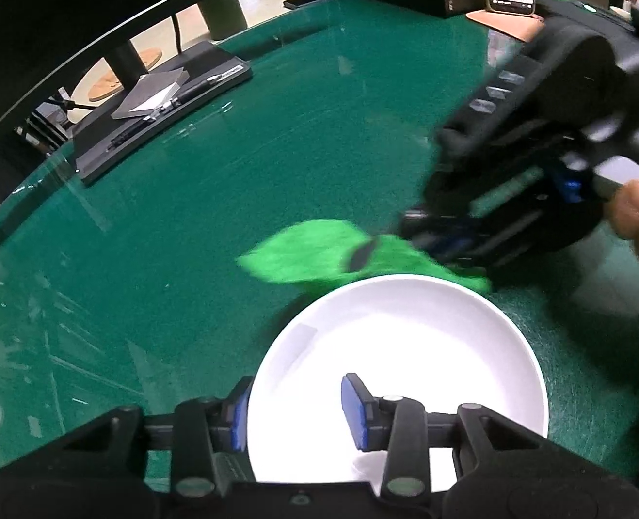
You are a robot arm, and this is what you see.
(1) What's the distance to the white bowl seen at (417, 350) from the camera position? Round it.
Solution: 15 centimeters
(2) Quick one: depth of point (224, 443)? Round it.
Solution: 9 centimeters
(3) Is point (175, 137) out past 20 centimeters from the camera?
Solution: yes
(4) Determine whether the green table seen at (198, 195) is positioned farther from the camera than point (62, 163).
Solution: no
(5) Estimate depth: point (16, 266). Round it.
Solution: 29 centimeters
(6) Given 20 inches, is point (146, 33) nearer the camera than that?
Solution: no
